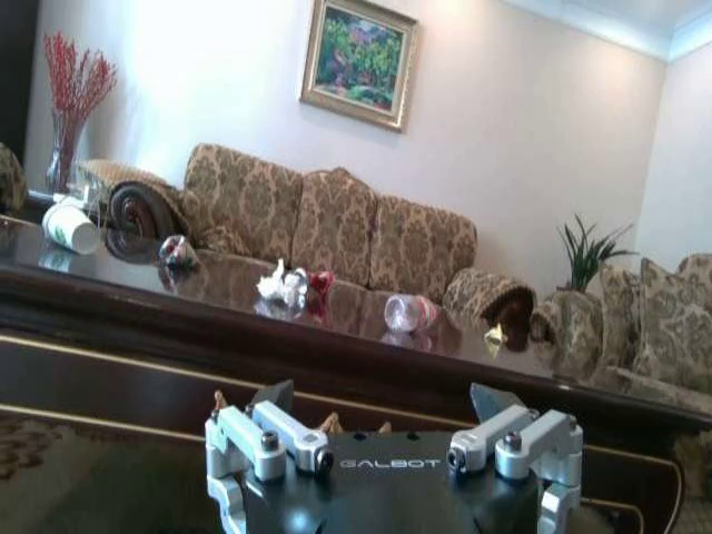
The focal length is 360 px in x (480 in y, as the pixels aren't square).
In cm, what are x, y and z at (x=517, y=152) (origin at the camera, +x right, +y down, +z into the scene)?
(129.1, -73.0, 296.1)

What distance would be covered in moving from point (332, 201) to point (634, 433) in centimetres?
196.9

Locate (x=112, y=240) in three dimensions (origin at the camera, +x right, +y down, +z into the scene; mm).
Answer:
(-705, -65, 1020)

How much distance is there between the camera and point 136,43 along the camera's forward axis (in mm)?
2534

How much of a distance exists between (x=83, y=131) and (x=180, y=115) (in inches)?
25.82

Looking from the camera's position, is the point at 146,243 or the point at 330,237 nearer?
the point at 146,243

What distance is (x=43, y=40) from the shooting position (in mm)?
2451

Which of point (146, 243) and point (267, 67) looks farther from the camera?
point (267, 67)

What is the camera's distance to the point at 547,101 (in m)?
2.98

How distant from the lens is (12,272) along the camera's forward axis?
58.6 centimetres

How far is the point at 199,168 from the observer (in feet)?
7.68

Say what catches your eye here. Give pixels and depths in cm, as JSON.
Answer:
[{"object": "framed painting", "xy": [356, 61], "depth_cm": 274.1}]

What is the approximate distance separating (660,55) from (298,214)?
326.2 centimetres

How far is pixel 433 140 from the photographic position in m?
2.86

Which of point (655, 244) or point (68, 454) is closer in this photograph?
point (68, 454)

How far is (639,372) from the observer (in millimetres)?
1529

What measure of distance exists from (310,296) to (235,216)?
5.268 ft

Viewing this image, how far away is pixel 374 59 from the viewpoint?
2.76m
